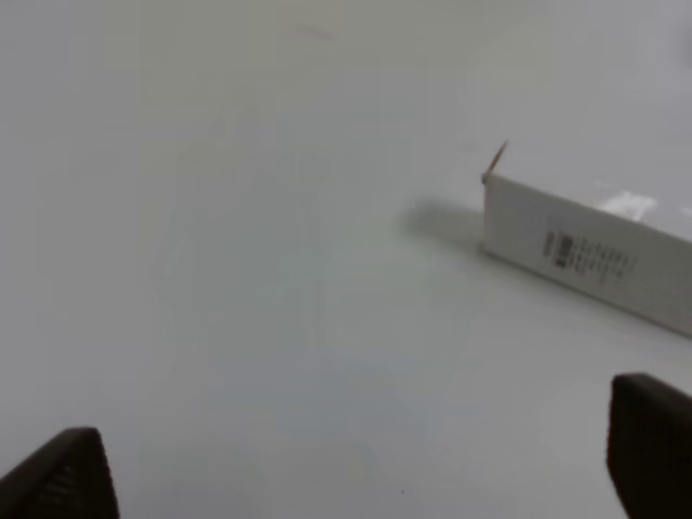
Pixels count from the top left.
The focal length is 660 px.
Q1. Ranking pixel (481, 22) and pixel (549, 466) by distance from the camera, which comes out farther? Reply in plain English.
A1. Pixel (481, 22) sits farther back.

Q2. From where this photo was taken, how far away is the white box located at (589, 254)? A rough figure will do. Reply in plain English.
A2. It's about 0.36 metres away.

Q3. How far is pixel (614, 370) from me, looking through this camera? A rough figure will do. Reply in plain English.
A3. 0.36 metres from the camera.

